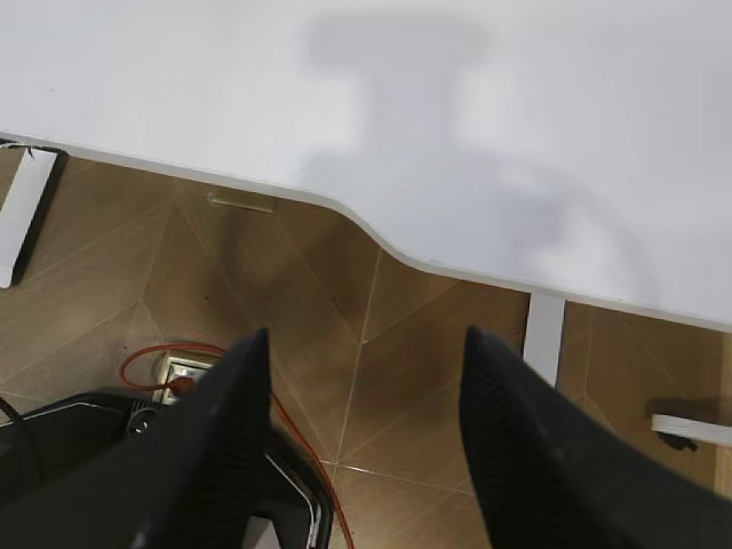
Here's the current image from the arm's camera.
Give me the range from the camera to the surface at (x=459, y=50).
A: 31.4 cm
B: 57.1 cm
A
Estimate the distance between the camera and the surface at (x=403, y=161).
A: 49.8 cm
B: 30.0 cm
B
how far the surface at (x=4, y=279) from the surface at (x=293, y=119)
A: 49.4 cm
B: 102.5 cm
B
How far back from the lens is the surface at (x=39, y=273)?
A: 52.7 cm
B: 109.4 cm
B
